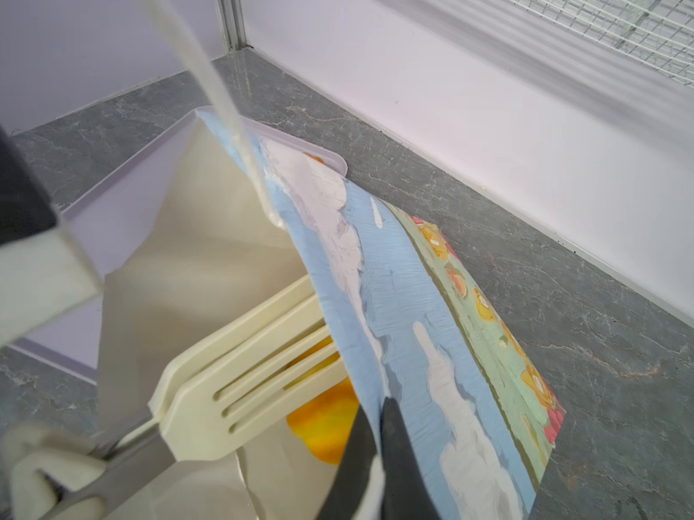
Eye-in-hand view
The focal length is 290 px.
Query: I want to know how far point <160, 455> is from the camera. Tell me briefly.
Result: Close to 0.126m.
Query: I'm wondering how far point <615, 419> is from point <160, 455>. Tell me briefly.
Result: Straight line: 0.450m.
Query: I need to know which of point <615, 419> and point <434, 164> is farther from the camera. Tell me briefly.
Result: Point <434, 164>, I'd say.
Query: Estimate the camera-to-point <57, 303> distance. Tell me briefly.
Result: 0.081m, roughly.
